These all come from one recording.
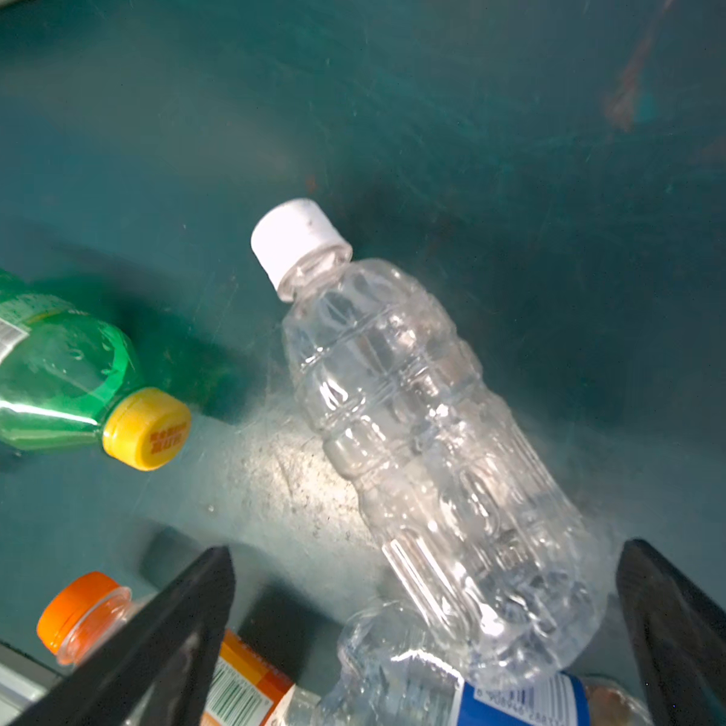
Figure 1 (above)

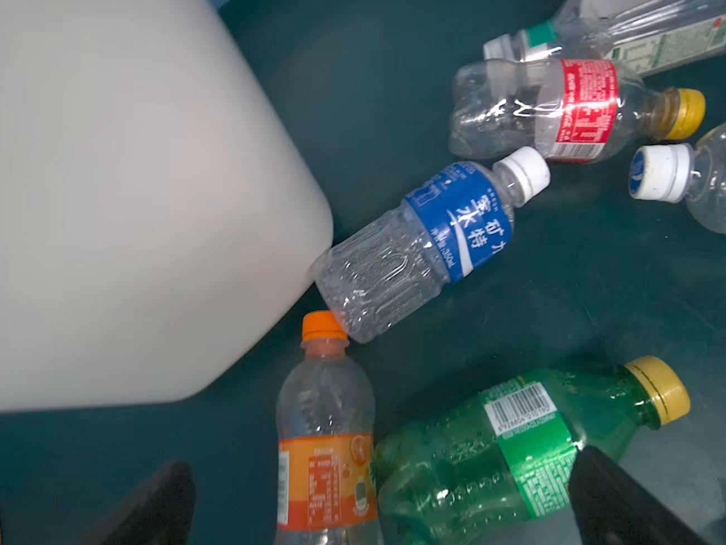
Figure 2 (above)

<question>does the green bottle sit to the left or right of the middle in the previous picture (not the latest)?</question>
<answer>Left</answer>
